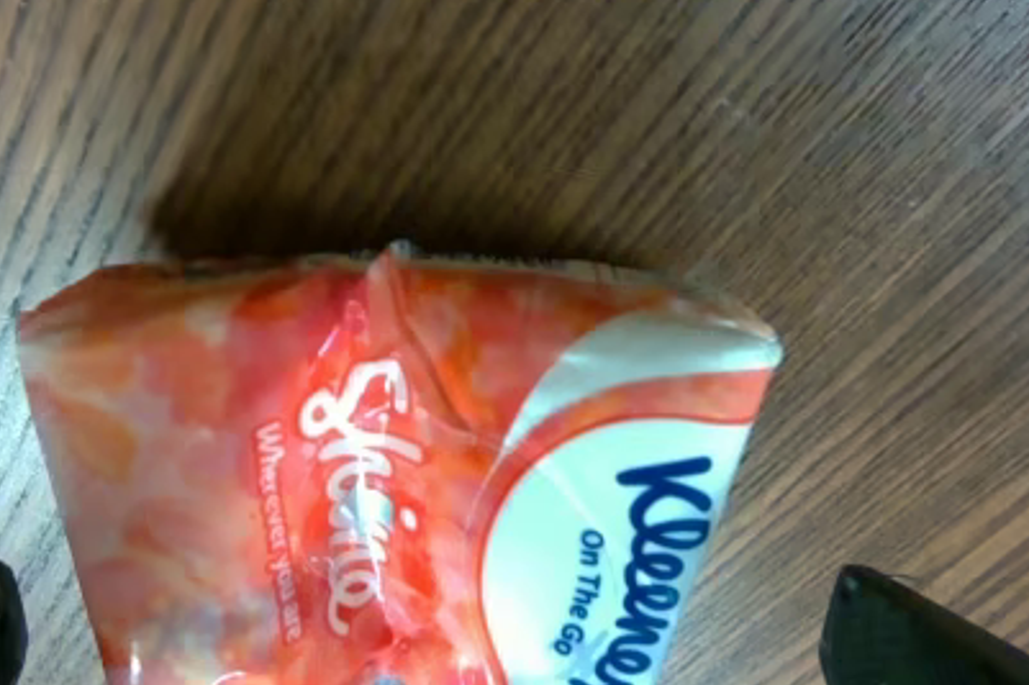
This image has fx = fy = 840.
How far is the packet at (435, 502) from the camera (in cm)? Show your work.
True span ≈ 6.1 cm
Edge pixels: (60, 502), (724, 502)
Span in the image = 724 - 60 = 664 px
Distance from the camera = focal length * true span / span in the image = 840 * 6.1 / 664 = 7.7 cm
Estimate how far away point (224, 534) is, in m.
0.080
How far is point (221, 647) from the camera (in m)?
0.083
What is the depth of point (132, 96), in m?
0.094
